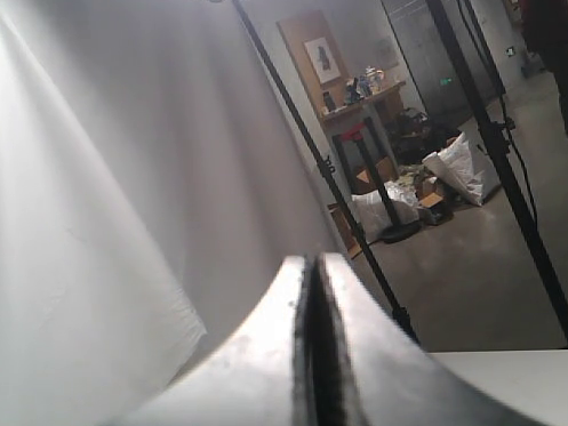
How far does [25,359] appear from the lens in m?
0.73

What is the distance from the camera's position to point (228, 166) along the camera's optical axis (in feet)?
3.38

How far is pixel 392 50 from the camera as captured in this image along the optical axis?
4.27m

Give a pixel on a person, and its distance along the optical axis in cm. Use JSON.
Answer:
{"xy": [552, 33], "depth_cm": 322.6}

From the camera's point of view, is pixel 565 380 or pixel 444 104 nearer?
pixel 565 380

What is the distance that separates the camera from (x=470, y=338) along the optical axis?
83.16 inches

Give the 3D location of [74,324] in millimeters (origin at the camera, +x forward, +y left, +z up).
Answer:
(783, 278, -148)

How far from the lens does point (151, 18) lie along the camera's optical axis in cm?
99.0

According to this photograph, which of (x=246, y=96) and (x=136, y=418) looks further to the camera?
(x=246, y=96)

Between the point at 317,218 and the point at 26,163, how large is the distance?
1.826ft

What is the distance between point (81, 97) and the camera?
0.88 meters

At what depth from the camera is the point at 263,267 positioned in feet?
3.41

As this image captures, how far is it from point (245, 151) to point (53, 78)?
35.6 cm

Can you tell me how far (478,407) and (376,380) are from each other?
1.3cm

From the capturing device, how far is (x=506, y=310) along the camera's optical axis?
2.17 metres

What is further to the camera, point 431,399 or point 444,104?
point 444,104

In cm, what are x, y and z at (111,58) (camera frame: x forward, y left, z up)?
(92.7, 28.4, 25.4)

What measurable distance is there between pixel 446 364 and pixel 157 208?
52.9 cm
